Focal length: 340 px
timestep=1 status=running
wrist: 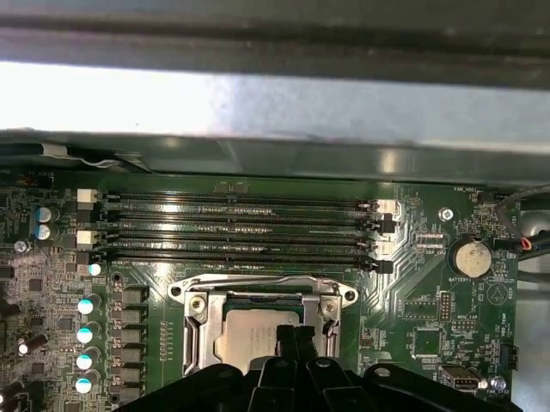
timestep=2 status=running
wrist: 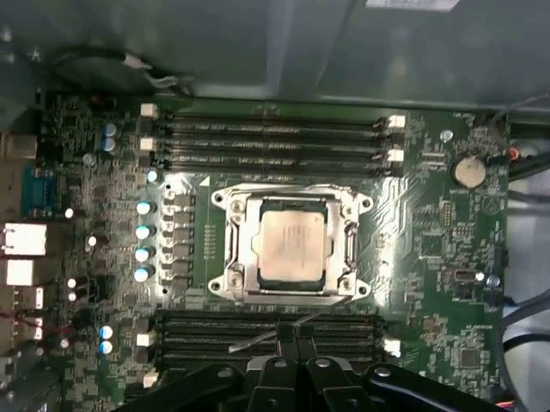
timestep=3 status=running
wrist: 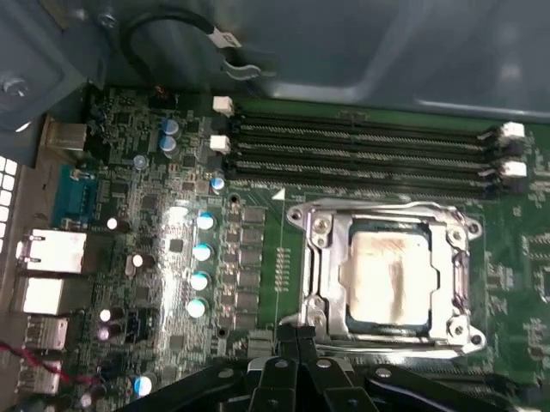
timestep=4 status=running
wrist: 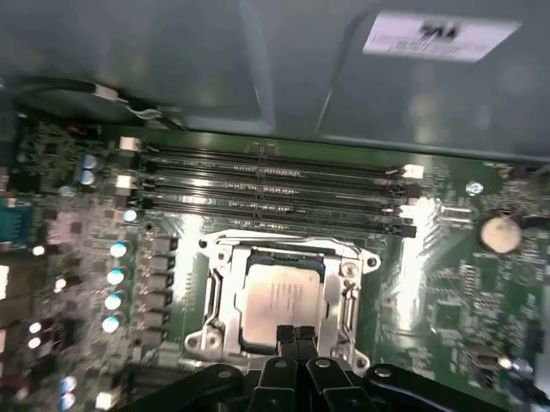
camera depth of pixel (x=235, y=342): 7.2 inches.
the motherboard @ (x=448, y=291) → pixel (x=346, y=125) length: 4.3 inches.
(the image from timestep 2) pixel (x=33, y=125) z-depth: 8.1 inches.
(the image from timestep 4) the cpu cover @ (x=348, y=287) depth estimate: 7.2 inches.
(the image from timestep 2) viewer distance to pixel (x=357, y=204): 8.5 inches.
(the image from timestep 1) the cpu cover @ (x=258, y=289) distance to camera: 7.2 inches.
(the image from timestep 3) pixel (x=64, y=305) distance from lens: 5.6 inches.
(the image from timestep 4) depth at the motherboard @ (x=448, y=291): 7.4 inches.
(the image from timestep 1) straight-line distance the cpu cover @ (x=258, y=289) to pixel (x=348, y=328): 2.1 inches.
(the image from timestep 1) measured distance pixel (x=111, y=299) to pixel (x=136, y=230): 1.6 inches.
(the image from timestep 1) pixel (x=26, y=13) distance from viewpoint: 1.3 inches.
